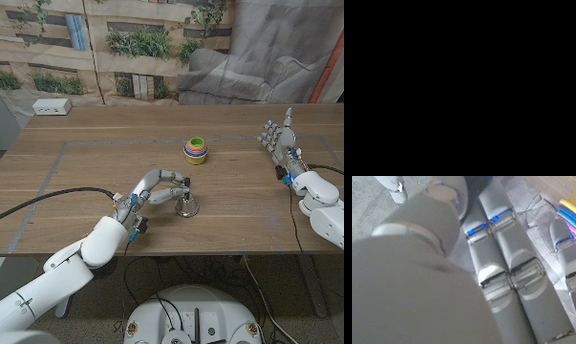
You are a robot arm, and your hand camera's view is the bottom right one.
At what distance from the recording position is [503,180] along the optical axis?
0.906 metres

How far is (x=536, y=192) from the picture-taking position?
79.8 centimetres

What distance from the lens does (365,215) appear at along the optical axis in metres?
1.017

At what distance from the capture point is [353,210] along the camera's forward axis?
39.13 inches

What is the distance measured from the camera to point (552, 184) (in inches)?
20.79

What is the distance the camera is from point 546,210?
2.473 feet

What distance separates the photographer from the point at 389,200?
1026 millimetres
